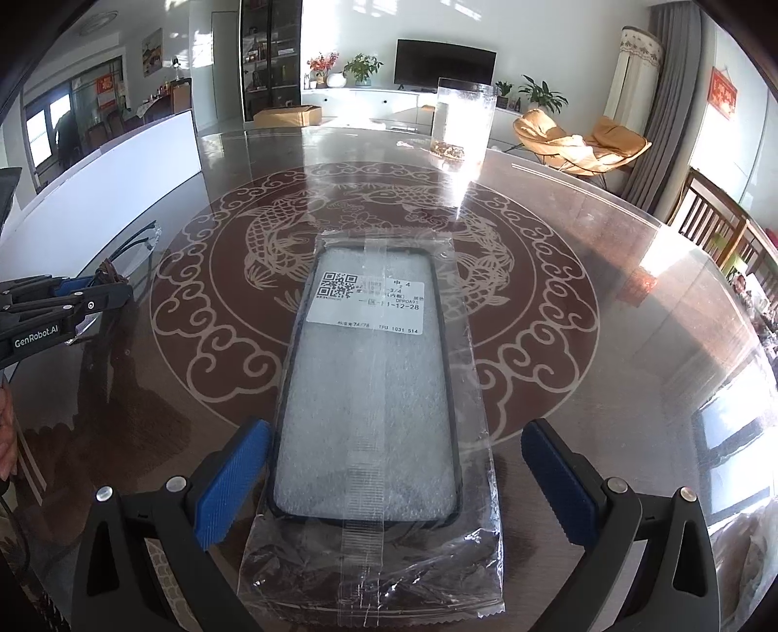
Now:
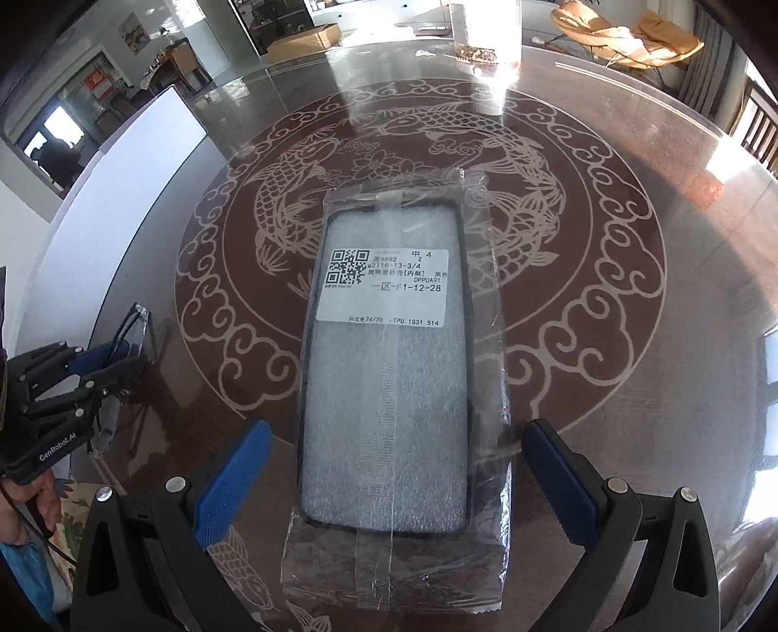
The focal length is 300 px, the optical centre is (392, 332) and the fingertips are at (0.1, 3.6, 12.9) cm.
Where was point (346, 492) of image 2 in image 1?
[328, 479]
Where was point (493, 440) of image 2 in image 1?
[471, 435]
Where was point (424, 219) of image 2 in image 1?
[404, 261]
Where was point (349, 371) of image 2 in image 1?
[336, 364]
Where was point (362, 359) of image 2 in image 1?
[349, 355]
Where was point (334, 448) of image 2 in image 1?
[316, 433]
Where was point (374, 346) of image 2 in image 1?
[361, 345]
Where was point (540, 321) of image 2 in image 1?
[498, 343]
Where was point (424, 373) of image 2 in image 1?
[406, 369]
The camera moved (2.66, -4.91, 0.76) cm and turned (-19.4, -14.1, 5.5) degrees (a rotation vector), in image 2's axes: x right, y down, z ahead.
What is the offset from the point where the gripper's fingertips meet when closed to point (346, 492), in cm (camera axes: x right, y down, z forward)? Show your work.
Match in image 1: (328, 479)
Lens distortion: large, but it mostly cancels out here
With the camera's turn undone = (328, 479) rotated by (19.4, 14.1, -5.5) degrees = (414, 367)
Disparity in y = 367 - 492 = -125 px
Pixels from centre = 367 - 332 = 35 px
Depth = (focal length · move down - pixels from centre · move ahead) / disparity = (300 · (-4.91) - 35 · 0.76) / (-125) = (-1473 - 26.6) / (-125) = -1499.6 / (-125) = 12.0 cm
Right of the camera ≈ -2.1 cm
Down from the camera ≈ 7.2 cm
From the fingertips = (right, down, depth) - fingertips = (-2.1, 7.2, 12.0) - (0.1, 3.6, 12.9) = (-2.2, 3.6, -0.9) cm
Is that point where the fingertips would close? no
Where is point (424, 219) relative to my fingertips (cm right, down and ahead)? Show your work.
Match in image 1: (404, 261)
Lens distortion: small
With the camera's turn undone = (404, 261) rotated by (19.4, 14.1, -5.5) degrees = (475, 128)
Disparity in y = 128 - 219 = -91 px
Pixels from centre = 128 - 332 = -204 px
Depth = (focal length · move down - pixels from centre · move ahead) / disparity = (300 · (-4.91) - (-204) · 0.76) / (-91) = (-1473 - (-155.04)) / (-91) = -1317.96 / (-91) = 14.5 cm
Right of the camera ≈ 1.6 cm
Down from the camera ≈ -5.8 cm
From the fingertips = (right, down, depth) - fingertips = (1.6, -5.8, 14.5) - (0.1, 3.6, 12.9) = (1.5, -9.4, 1.6) cm
Is that point where the fingertips would close? no
